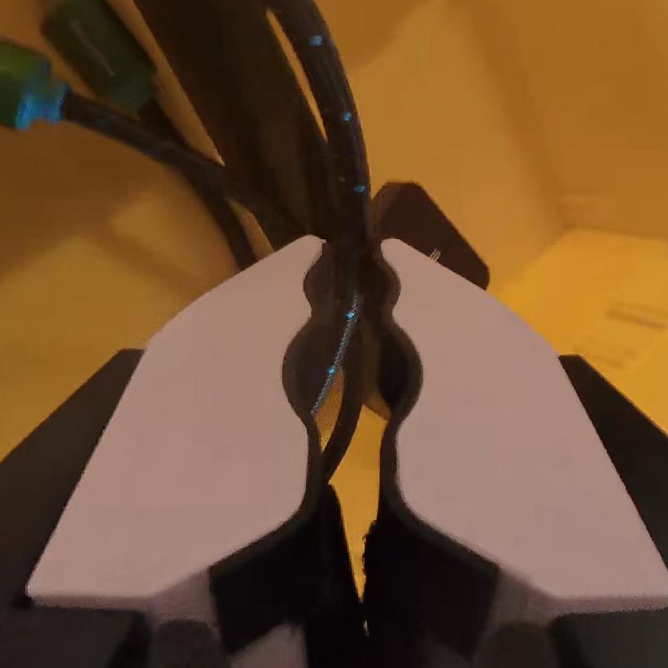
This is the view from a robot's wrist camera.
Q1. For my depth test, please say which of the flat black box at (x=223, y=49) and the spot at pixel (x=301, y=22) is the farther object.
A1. the flat black box at (x=223, y=49)

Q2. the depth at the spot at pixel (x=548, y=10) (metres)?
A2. 0.23 metres

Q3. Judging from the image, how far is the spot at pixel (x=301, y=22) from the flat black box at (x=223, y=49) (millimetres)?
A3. 50 millimetres

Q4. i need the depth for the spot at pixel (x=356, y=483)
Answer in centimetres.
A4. 24 centimetres

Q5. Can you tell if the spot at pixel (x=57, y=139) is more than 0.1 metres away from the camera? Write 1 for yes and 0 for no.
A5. 1

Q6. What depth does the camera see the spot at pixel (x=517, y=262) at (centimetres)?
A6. 29 centimetres

